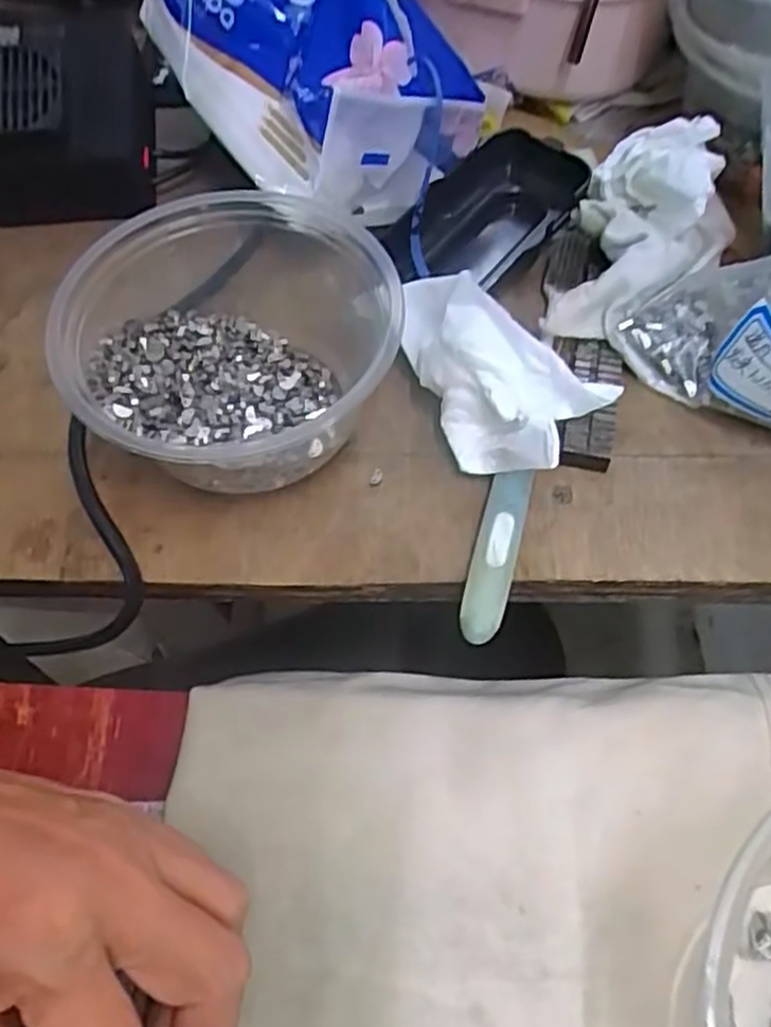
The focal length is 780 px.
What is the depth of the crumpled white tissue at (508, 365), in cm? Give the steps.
Endpoints: (404, 285), (579, 417)
Physical span: about 7.9 cm
Span in the image = sqrt((579 - 404)^2 + (417 - 285)^2) = 219 px
Distance = focal length * physical span / span in the image = 780 * 7.9 / 219 = 28.1 cm
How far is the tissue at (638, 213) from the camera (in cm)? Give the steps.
Endpoints: (715, 120), (544, 333)
Physical span: about 10.5 cm
Span in the image = sqrt((715 - 544)^2 + (333 - 120)^2) = 273 px
Distance = focal length * physical span / span in the image = 780 * 10.5 / 273 = 30.0 cm
